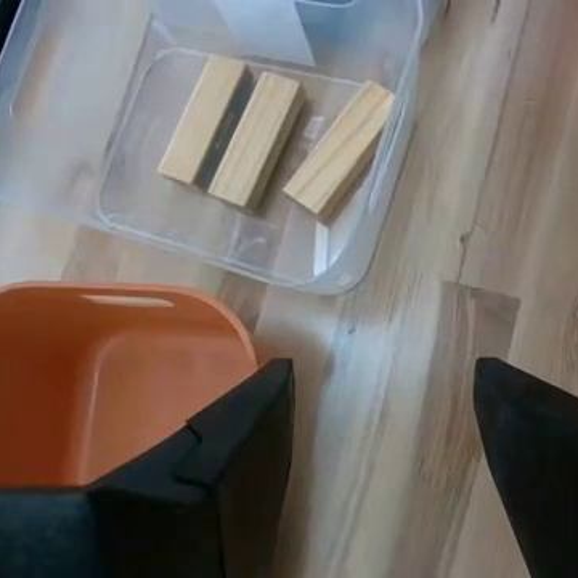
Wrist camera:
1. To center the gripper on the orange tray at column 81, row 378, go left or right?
left
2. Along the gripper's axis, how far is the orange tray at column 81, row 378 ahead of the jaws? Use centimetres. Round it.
16 centimeters
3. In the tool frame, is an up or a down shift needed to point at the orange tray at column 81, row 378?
down
